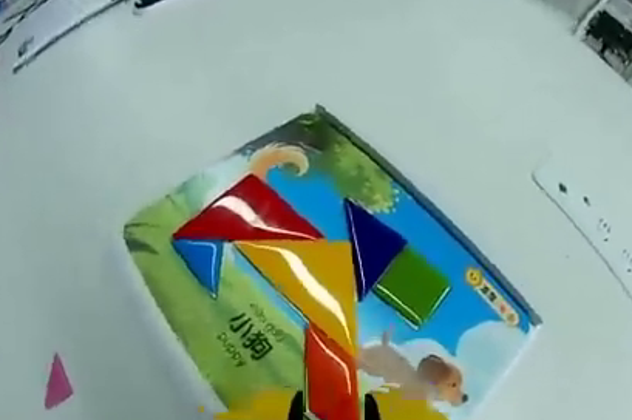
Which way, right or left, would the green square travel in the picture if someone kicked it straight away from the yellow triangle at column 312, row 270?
right

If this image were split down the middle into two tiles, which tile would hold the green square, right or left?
right

